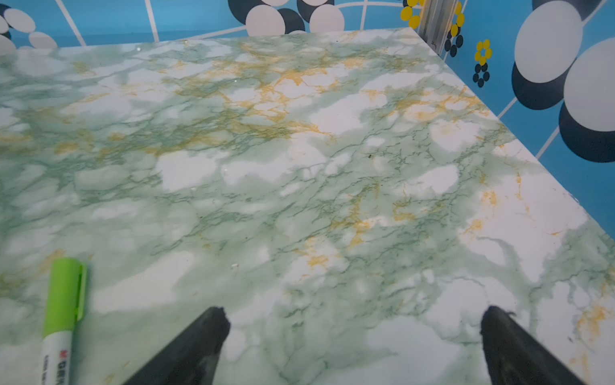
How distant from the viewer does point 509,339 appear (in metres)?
0.075

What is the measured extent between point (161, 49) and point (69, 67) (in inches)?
3.48

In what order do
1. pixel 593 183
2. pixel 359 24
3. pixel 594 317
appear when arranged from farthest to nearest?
pixel 359 24 > pixel 593 183 > pixel 594 317

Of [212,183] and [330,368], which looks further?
[212,183]

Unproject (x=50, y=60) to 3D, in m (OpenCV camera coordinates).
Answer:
(-0.277, -0.139, 0.340)

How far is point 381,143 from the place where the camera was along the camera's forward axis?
239 mm

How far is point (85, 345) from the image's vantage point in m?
0.169

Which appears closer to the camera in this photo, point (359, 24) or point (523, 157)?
point (523, 157)

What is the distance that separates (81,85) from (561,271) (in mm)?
451

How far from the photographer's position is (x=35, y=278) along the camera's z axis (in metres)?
0.192

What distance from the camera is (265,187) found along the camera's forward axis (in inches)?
8.60

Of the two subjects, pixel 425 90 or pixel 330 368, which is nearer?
pixel 330 368

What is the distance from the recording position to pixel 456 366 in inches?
5.55

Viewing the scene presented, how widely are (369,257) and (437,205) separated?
0.069m

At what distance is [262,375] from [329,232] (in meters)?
0.082

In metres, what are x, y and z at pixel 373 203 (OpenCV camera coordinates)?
(0.053, 0.008, 0.204)

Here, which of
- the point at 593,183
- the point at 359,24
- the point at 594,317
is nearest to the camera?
the point at 594,317

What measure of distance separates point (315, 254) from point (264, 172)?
80 mm

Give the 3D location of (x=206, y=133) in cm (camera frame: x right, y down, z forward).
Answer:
(-8.8, -5.2, 25.9)

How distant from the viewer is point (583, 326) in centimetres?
14.3

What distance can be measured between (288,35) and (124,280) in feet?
1.168

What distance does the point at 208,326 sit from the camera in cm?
9.2

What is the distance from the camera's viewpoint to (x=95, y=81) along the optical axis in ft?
1.027
